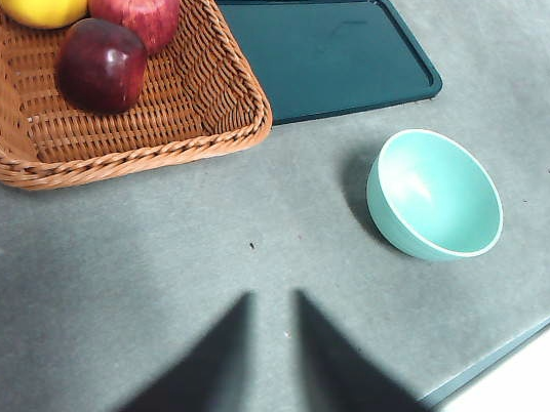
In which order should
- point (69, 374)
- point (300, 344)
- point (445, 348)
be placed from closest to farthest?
point (300, 344) → point (69, 374) → point (445, 348)

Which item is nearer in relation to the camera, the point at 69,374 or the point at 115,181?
the point at 69,374

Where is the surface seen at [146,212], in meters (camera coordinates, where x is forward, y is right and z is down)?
(0.347, -0.096, 0.005)

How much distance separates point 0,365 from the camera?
10.73 inches

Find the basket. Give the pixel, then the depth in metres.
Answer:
[226, 119], 0.371 metres

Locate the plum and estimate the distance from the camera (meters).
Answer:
(103, 64), 0.315 meters

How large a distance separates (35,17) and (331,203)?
271mm

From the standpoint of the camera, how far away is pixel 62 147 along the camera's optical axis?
33.9cm

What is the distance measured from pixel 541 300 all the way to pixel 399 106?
239 mm

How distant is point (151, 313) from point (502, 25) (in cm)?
63.9

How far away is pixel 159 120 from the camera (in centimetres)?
37.7

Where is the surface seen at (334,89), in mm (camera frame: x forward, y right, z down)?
(476, 61, -120)

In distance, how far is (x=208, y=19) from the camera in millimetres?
379

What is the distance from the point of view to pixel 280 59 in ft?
1.538

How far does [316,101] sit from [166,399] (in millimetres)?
411

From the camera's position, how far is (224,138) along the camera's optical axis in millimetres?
324

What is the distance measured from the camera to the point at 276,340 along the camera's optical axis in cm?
33.8

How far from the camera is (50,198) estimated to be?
0.326 m

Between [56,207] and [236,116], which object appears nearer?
[56,207]
